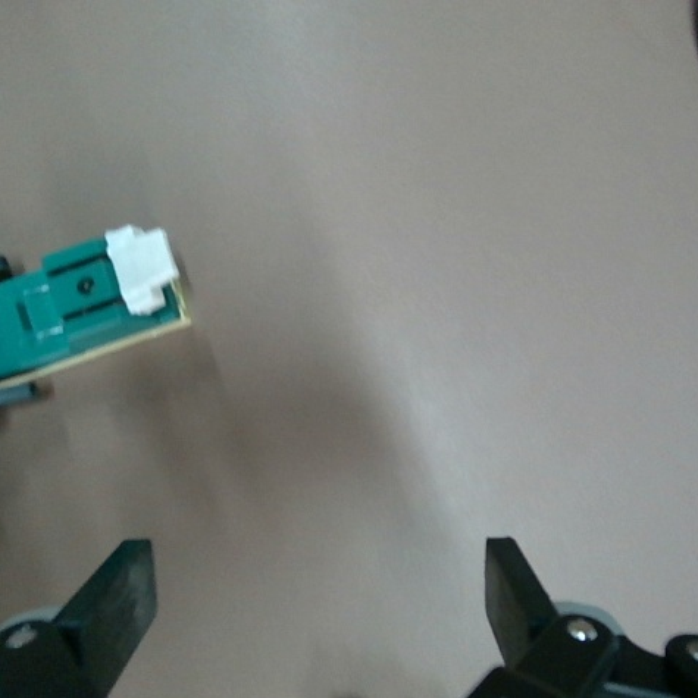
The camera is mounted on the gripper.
gap fingertips the load switch at pixel (28,318)	197 mm
